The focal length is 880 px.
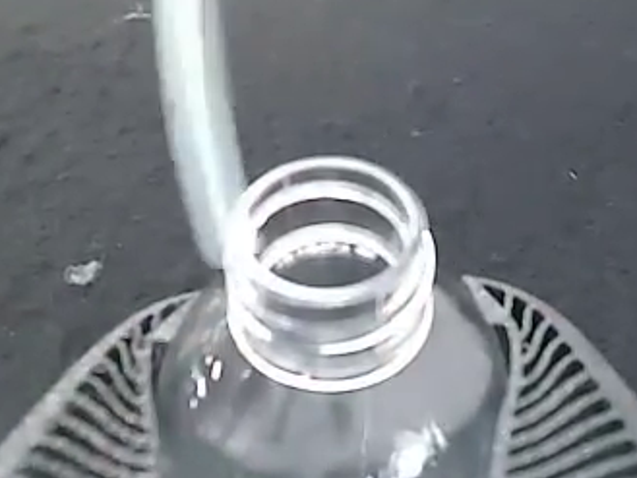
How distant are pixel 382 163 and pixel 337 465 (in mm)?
221

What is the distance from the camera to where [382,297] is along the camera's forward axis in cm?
9.4

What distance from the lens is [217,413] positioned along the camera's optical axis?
10.5 cm

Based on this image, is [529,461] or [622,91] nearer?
[529,461]

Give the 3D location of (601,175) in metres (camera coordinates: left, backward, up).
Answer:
(-0.100, -0.305, 0.022)

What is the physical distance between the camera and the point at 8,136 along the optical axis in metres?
0.357

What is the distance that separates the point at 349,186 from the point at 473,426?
32 mm

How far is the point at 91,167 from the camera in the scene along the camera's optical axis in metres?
0.338

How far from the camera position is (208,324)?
0.363ft

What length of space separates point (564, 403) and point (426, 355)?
0.055 ft

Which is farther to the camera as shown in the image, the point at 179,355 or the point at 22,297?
the point at 22,297

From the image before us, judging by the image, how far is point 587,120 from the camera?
12.73 inches

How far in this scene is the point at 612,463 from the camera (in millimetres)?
94

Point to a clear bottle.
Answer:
(330, 337)

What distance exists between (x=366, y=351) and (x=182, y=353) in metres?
0.025

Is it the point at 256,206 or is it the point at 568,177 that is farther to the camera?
the point at 568,177

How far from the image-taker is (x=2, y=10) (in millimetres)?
414

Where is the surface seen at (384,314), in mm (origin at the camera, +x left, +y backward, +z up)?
(-7, -95, -8)
